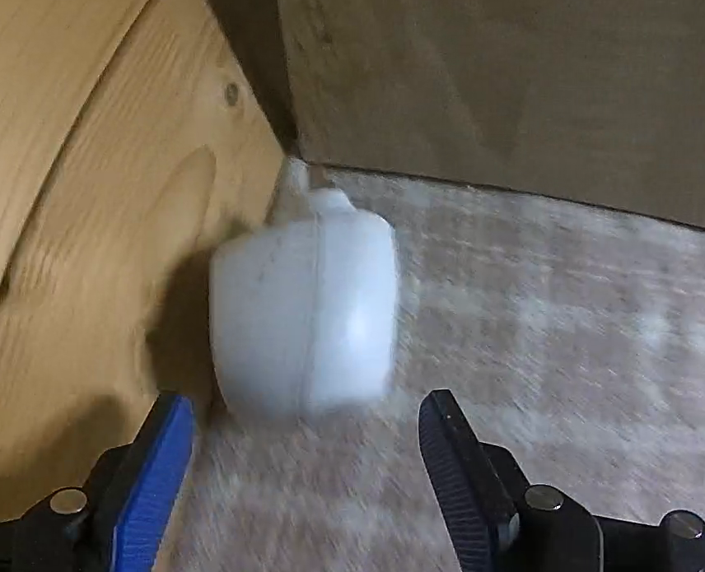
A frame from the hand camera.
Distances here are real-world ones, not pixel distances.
The straight-line distance between pixel (158, 60) and pixel (366, 169) is 92 mm.
In camera coordinates, pixel (290, 149) has a depth of 197 mm.
Of the pair pixel (701, 69) and pixel (670, 288), the one farther out is pixel (670, 288).
From the viewpoint of this photo, pixel (158, 60) is 125 mm away.
